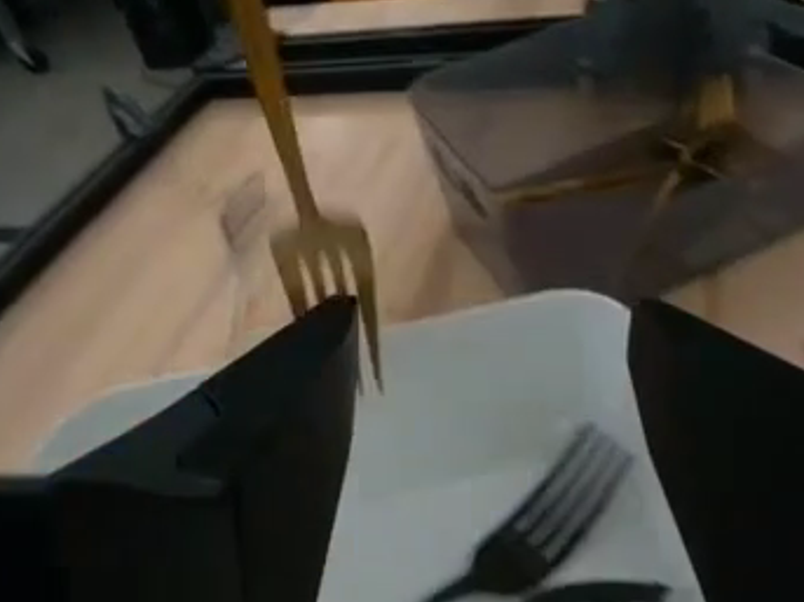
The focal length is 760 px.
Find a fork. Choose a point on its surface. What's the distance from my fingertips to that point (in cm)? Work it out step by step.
Where the fingertips would meet: at (508, 341), depth ~ 11.0 cm
Fork: at (530, 544), depth ~ 25.8 cm
Forward = object depth - fingertip depth = 25.8 - 11.0 = 14.8 cm
Right of the fingertips ~ 2.2 cm
Down from the fingertips ~ 9.6 cm
Total distance = sqrt(forward**2 + right**2 + down**2) = sqrt(14.8**2 + 2.2**2 + 9.6**2) = 17.8 cm
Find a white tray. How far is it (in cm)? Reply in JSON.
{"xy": [505, 368], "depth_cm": 26.2}
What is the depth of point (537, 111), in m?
0.46
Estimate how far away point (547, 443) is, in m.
0.28
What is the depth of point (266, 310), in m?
0.40
